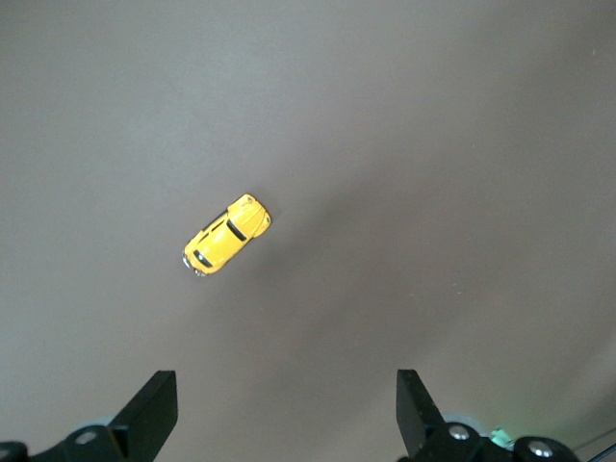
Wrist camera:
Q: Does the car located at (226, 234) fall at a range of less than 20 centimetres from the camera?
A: No.
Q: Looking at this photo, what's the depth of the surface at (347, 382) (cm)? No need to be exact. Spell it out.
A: Fifty-two centimetres.
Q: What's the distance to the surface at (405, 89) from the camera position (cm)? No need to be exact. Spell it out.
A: Forty-four centimetres.
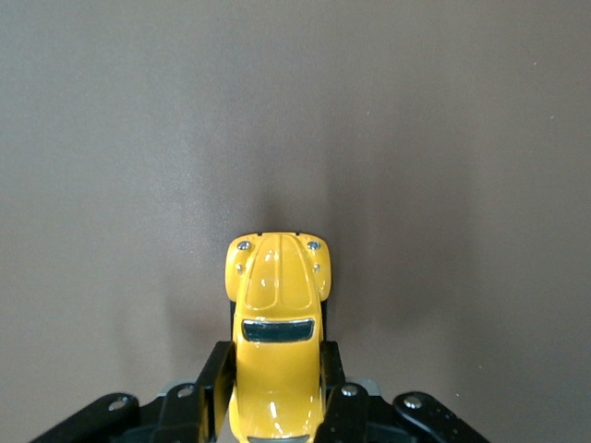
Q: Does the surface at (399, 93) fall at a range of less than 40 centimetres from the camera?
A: Yes.
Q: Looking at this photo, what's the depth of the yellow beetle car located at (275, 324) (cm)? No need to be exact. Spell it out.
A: Fourteen centimetres.
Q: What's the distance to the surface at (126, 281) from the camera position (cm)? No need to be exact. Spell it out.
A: Seventeen centimetres.
